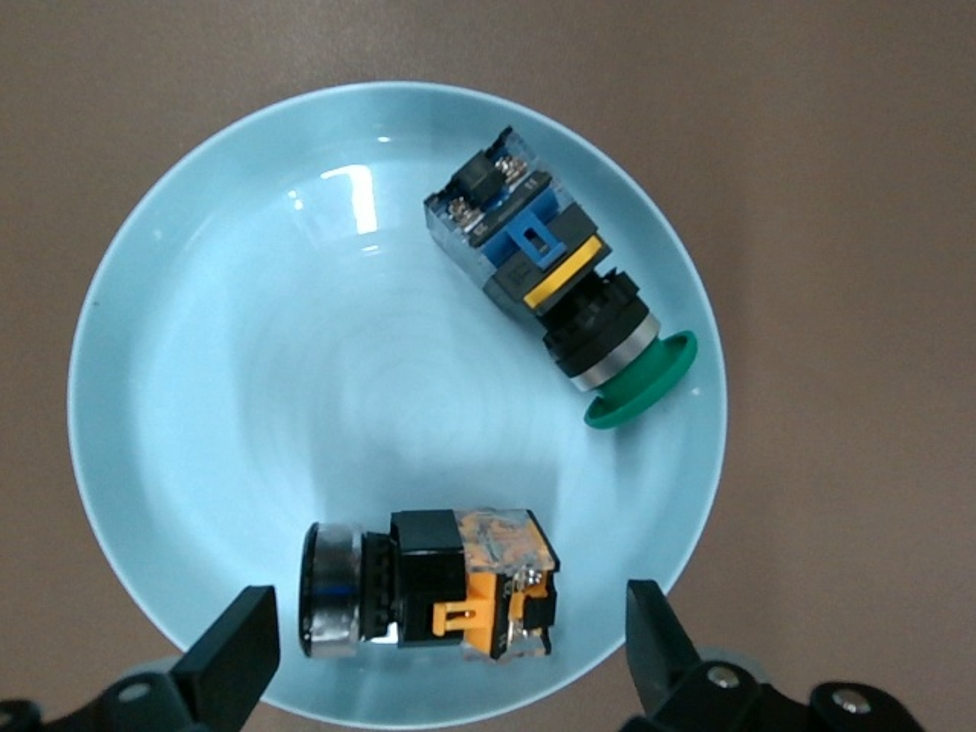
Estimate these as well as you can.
1. What's the left-right, up-down, front-back correction to get the jaws on the green-capped switch at [557, 290] (mm)?
I'd say 26 millimeters right, 84 millimeters up and 9 millimeters back.
